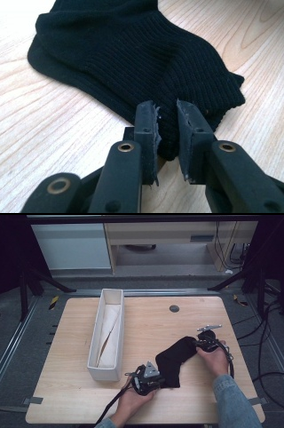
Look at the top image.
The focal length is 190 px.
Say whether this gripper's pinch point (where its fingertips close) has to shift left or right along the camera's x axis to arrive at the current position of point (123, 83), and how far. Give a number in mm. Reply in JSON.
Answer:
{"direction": "left", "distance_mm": 23}

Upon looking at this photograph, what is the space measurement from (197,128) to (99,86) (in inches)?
2.53

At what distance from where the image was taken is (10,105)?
119 millimetres

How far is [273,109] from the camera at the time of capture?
0.432 ft

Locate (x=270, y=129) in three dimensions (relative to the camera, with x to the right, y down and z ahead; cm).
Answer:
(8.4, 1.5, 12.3)

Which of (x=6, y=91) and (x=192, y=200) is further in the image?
(x=6, y=91)

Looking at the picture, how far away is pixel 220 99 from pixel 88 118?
78 mm

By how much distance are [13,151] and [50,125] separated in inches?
0.89

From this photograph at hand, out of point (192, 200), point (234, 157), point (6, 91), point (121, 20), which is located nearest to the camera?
point (234, 157)

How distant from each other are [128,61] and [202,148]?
7.6 cm

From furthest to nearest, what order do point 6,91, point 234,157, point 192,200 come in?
point 6,91 → point 192,200 → point 234,157

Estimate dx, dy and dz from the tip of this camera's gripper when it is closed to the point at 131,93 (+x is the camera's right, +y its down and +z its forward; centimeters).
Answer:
(-1.8, -1.5, -0.5)

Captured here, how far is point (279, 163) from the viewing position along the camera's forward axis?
0.367 ft

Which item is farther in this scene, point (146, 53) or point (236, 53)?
point (236, 53)

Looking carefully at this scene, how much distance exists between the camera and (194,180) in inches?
3.13

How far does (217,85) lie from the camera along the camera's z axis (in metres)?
0.11

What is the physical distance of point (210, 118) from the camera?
0.10 metres

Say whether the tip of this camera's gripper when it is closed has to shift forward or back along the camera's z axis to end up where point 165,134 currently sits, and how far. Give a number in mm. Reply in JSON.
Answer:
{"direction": "back", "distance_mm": 20}

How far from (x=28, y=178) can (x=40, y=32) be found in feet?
0.31

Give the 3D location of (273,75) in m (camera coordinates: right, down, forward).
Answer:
(0.103, -0.024, 0.148)

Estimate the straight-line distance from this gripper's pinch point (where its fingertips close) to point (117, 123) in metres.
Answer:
0.03

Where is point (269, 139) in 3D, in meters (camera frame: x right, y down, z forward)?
(0.081, 0.021, 0.120)

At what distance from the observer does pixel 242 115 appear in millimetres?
127

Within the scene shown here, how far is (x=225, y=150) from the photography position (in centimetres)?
6.8

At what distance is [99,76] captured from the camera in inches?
4.53

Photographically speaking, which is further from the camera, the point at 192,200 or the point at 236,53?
the point at 236,53

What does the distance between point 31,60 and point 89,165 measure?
0.265 ft
